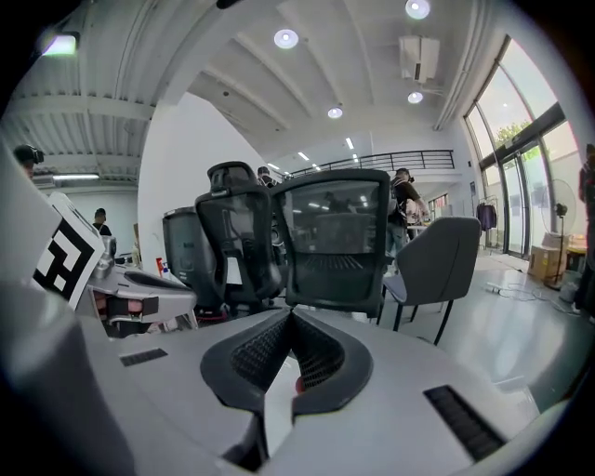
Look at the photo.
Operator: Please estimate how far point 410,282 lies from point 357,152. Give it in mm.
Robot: About 5862 millimeters, straight-line.
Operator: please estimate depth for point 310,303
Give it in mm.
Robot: Estimated at 613 millimeters.
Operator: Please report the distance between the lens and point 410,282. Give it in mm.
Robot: It's about 491 millimeters away.
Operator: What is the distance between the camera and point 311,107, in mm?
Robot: 3975 millimeters or so.
